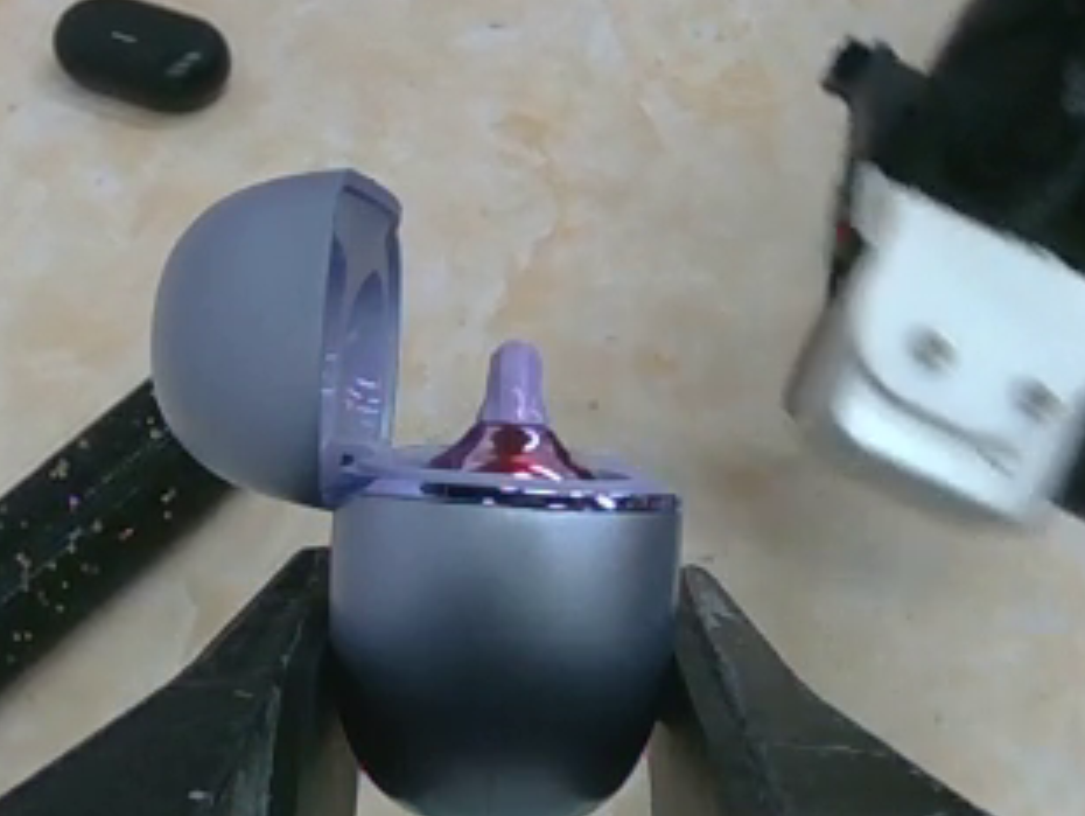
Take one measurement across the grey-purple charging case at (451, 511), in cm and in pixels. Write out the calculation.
Actual span: about 5.4 cm
Endpoints: (264, 183), (613, 794)
Span in the image = sqrt((613 - 264)^2 + (794 - 183)^2) = 704 px
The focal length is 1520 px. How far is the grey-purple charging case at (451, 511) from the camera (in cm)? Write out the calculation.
Depth = focal length * actual span / span in the image = 1520 * 5.4 / 704 = 11.7 cm
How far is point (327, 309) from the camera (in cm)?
11.3
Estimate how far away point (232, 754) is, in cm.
9.4
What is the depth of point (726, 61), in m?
0.56
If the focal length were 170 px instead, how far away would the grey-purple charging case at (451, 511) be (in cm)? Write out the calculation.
Depth = focal length * actual span / span in the image = 170 * 5.4 / 704 = 1.3 cm
